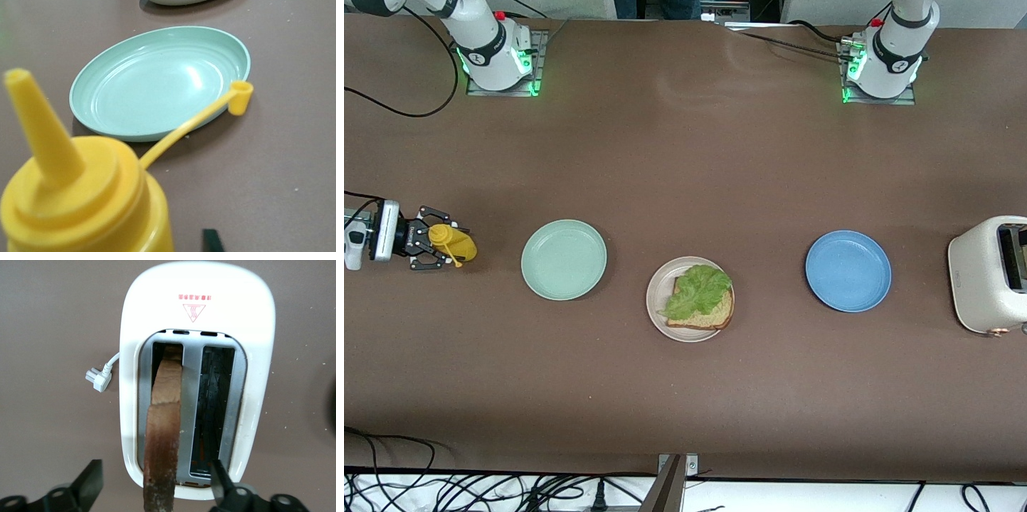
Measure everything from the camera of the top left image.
Question: How much reach is still needed along the approach axis to get level with the mint-green plate at [159, 84]? A rough figure will do.
Answer: 200 mm

Question: How far left or right, up or down, and forward or back must the fingertips move to reach the yellow squeeze bottle at [91, 233]? A rough figure will do.
Answer: left by 6 mm / up by 46 mm / back by 88 mm

Question: What's the lateral misalignment of the mint-green plate at [159, 84] relative to the jaws? A rough figure will do.
Answer: right by 11 mm

Question: Tool frame: the mint-green plate at [159, 84]'s up/down offset from the tool axis? A rough figure will do.
Answer: up by 88 mm

